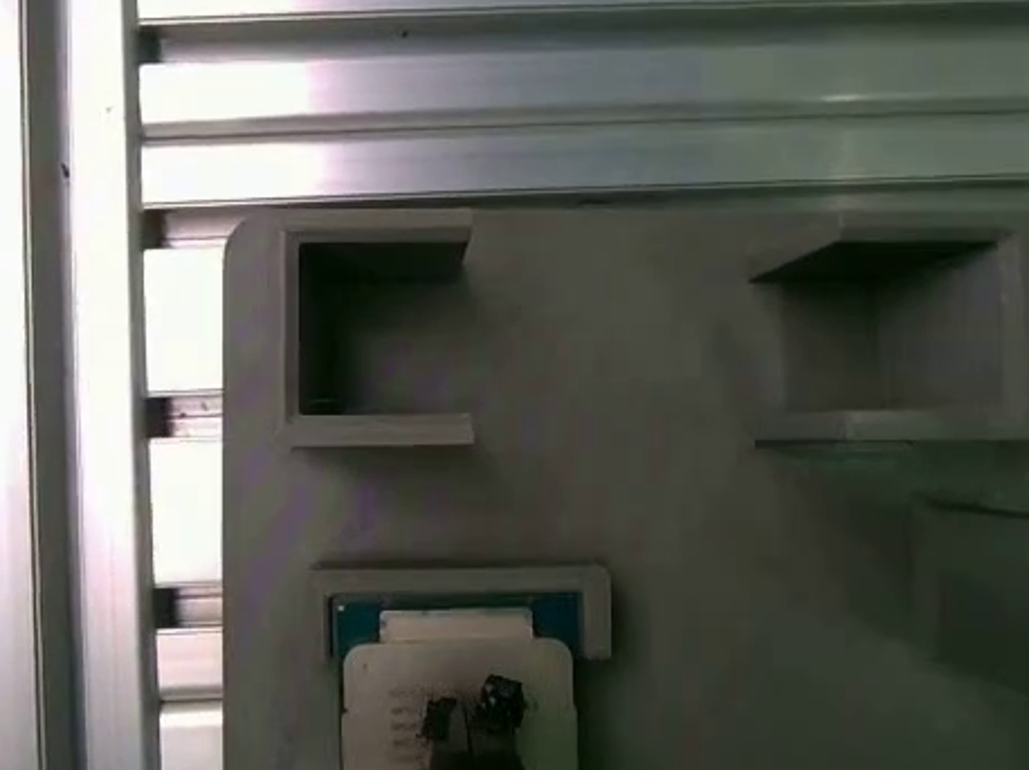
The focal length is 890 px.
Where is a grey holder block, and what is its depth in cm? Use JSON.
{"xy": [911, 342], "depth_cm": 17.2}
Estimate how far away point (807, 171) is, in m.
0.192
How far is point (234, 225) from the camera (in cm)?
19.1
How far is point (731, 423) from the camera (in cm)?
18.3
